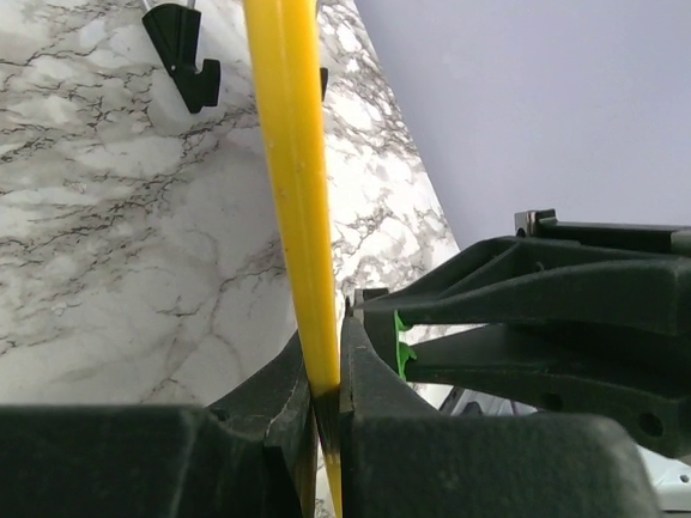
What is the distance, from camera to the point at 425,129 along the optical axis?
26.71 inches

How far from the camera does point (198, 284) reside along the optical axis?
29.4 cm

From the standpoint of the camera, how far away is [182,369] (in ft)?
0.870

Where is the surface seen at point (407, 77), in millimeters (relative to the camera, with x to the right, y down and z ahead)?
(89, -260, 673)

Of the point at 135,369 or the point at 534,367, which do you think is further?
the point at 135,369

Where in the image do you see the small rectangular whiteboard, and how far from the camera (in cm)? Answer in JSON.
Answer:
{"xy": [288, 157], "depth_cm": 5.3}

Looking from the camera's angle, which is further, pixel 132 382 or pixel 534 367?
pixel 132 382

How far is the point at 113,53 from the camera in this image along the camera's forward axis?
11.86 inches

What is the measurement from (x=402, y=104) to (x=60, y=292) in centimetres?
56.1

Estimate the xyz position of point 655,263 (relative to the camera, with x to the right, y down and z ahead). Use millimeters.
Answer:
(92, 1, 136)

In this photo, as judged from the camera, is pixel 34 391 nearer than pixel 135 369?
Yes

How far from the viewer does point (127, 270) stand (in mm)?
259

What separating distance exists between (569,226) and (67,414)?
0.201 metres

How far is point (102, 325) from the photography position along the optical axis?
23.8 centimetres

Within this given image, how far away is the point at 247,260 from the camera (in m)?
0.334

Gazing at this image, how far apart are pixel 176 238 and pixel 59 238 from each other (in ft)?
0.225

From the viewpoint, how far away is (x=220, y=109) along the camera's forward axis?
36.5cm

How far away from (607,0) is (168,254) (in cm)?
56.2
